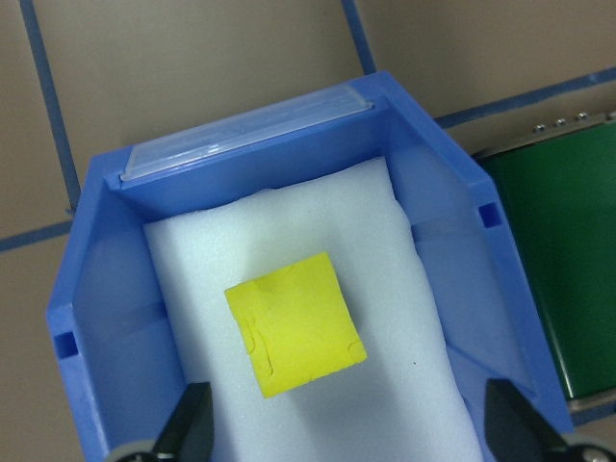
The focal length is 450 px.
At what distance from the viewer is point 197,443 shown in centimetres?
12.3

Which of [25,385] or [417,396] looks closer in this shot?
[417,396]

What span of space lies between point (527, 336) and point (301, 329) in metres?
0.107

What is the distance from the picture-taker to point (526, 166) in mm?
265

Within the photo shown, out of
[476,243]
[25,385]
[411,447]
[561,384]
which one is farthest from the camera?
[25,385]

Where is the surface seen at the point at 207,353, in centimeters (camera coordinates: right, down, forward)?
(-6.7, 7.9, 28.7)

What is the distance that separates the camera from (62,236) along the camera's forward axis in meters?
0.328

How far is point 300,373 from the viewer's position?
0.233 metres

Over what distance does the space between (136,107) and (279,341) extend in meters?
0.216

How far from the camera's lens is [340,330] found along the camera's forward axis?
234mm

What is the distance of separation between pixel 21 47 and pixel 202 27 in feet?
0.451

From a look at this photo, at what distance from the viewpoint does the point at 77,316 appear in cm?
19.2

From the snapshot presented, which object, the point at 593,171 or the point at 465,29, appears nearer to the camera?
the point at 593,171

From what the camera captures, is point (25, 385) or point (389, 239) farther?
point (25, 385)

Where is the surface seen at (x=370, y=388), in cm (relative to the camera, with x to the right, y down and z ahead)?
(3.8, 10.2, 28.9)

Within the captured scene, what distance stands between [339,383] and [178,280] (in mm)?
124

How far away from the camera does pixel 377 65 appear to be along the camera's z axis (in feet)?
1.119

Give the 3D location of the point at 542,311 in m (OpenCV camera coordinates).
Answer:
(0.135, 0.047, 0.261)

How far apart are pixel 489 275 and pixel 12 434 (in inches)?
13.55

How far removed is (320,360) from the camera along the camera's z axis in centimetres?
23.3

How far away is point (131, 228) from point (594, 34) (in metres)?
0.371

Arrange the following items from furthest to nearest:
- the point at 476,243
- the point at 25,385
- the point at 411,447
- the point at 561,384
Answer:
the point at 25,385, the point at 411,447, the point at 561,384, the point at 476,243

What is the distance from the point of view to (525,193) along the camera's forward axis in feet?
0.867
